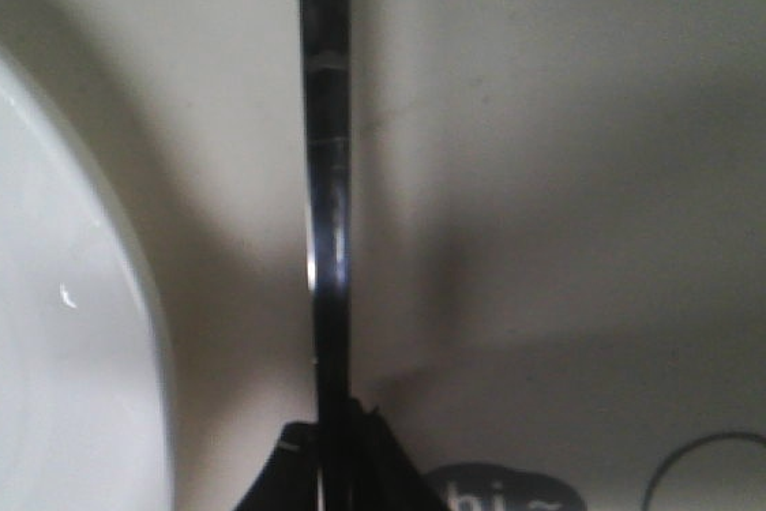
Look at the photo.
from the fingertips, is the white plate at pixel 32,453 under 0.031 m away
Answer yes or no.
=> no
